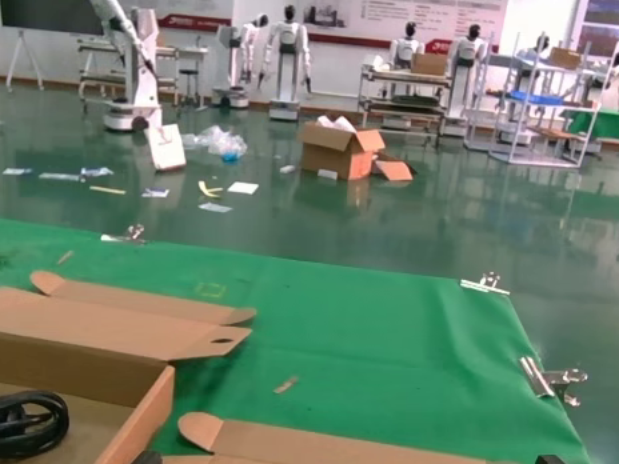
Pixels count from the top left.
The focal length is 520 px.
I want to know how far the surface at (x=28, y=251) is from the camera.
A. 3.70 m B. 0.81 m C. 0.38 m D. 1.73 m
B
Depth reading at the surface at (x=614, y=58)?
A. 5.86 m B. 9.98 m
A
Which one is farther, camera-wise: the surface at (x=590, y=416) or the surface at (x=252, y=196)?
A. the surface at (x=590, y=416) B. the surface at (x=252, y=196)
B
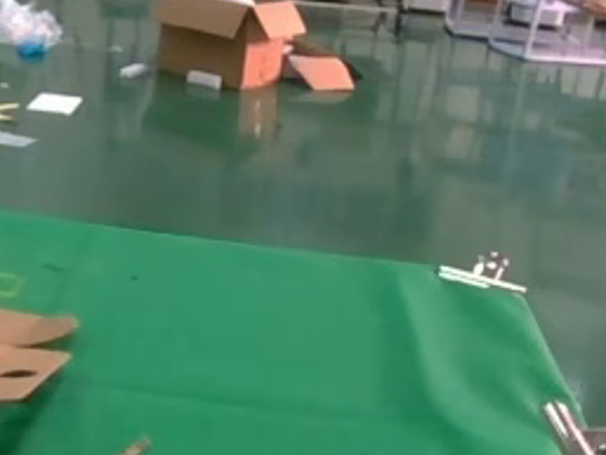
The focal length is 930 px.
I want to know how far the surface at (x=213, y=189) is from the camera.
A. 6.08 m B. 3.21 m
B
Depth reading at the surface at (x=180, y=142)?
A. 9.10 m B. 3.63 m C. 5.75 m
B
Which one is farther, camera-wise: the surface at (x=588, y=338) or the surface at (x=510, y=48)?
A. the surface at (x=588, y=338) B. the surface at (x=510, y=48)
B
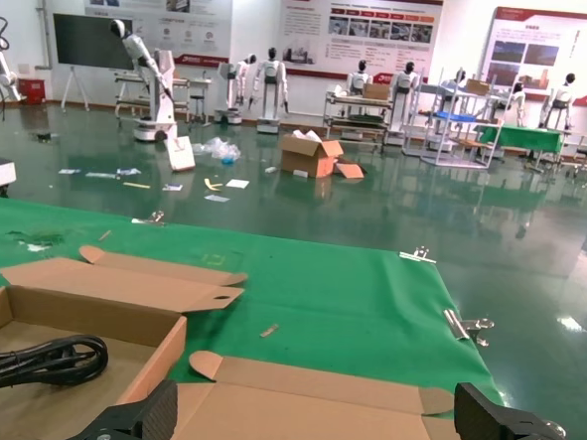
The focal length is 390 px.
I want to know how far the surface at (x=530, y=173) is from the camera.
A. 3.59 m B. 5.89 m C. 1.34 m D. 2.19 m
B
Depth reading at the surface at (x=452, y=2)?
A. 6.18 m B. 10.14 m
A
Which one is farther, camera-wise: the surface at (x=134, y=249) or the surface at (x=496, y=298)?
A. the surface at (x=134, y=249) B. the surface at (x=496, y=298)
B
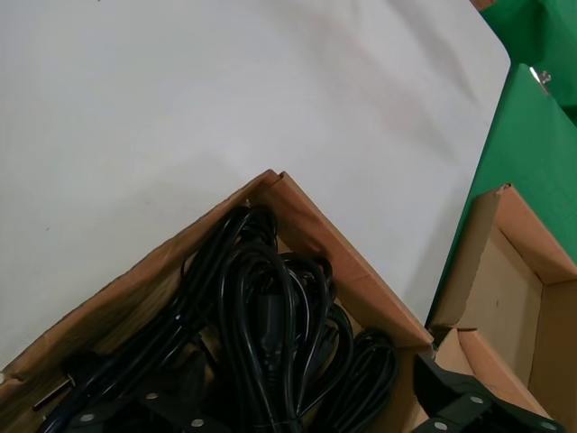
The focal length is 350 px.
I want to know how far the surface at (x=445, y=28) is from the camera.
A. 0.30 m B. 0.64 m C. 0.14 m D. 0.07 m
B
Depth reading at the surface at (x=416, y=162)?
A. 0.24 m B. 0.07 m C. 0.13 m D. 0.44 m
D
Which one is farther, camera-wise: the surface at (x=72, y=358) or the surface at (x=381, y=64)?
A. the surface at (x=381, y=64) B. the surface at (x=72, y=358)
A
